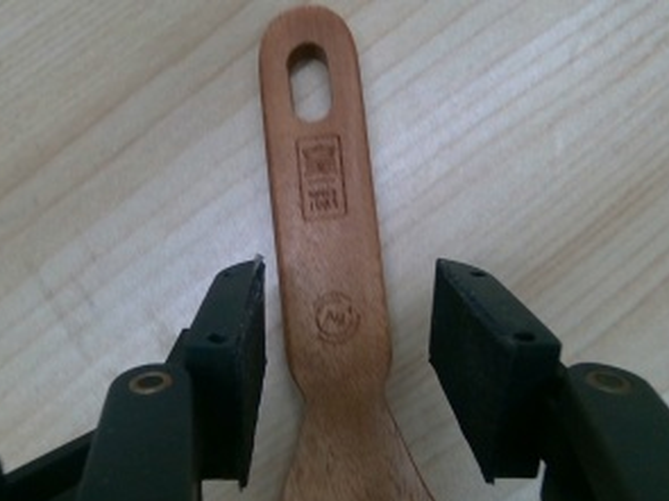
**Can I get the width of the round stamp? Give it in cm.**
roughly 1.0 cm

